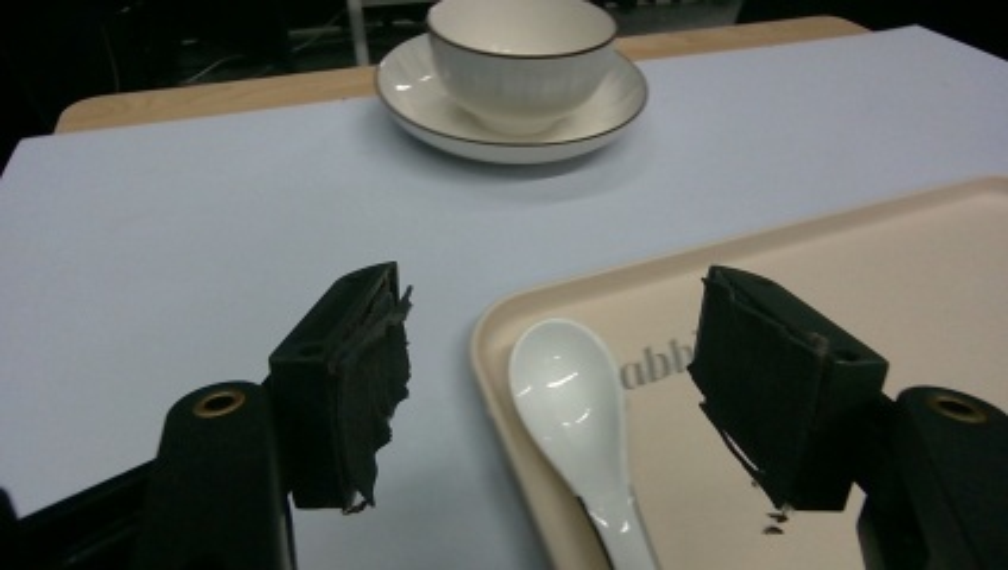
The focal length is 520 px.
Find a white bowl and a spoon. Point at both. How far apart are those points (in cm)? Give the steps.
White bowl: pixel (517, 70), depth ≈ 27.5 cm
Spoon: pixel (562, 371), depth ≈ 20.3 cm
Gap across the image ≈ 15.0 cm
Depth gap = 27.5 - 20.3 = 7.2 cm
Distance = sqrt(gap across the image^2 + depth gap^2) = sqrt(15.0^2 + 7.2^2) = 16.6 cm
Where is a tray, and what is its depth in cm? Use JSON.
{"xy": [895, 264], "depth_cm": 27.6}
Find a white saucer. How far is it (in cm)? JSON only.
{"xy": [405, 89], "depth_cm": 35.3}
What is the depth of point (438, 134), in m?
0.29
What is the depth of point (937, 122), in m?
0.40
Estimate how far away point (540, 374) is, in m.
0.20
